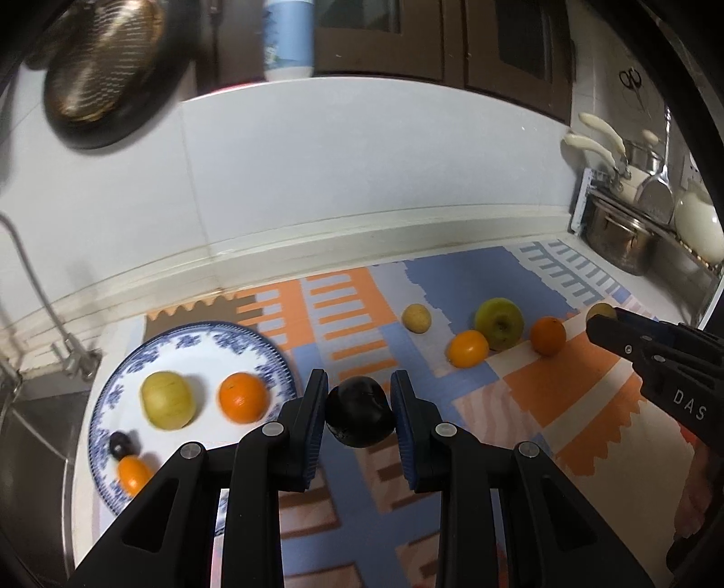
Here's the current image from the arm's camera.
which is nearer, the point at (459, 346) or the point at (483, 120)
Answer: The point at (459, 346).
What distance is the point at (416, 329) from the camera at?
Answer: Estimated at 26.0 centimetres.
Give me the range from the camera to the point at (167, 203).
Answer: I'd say 25.4 centimetres.
